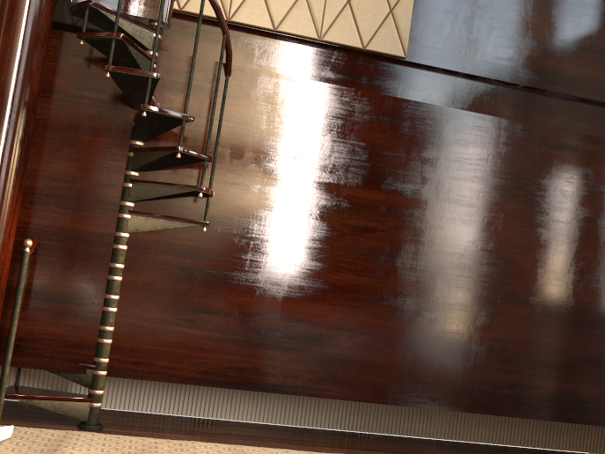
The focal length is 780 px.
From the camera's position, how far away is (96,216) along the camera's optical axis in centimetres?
423

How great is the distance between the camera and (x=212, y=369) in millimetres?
4313

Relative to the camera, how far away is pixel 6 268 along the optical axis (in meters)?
3.87

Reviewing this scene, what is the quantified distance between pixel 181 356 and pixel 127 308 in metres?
0.39

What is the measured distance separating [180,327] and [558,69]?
320 centimetres

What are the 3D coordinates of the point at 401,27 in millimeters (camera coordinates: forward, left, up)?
(5187, -665, 1339)

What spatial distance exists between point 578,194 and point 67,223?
119 inches

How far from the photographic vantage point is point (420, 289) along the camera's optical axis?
179 inches

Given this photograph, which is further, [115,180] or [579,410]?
[579,410]

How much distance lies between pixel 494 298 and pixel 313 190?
1.28 metres

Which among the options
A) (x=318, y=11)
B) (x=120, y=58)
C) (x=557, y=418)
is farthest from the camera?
(x=318, y=11)

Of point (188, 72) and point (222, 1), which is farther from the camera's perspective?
point (222, 1)

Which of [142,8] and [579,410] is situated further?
[579,410]

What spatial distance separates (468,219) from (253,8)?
192 centimetres

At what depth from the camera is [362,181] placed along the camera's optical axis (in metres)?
4.52

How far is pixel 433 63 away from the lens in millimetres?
5258

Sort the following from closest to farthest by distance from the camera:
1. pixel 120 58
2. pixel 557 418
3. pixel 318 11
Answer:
pixel 120 58 < pixel 557 418 < pixel 318 11

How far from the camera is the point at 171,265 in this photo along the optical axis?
4.29 meters

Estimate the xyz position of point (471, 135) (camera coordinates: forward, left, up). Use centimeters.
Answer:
(466, -102, 55)

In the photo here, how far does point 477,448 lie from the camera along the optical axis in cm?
502

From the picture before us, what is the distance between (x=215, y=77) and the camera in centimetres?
438

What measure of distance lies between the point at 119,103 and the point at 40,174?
1.84 ft

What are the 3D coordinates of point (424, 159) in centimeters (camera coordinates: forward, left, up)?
(459, -72, 40)
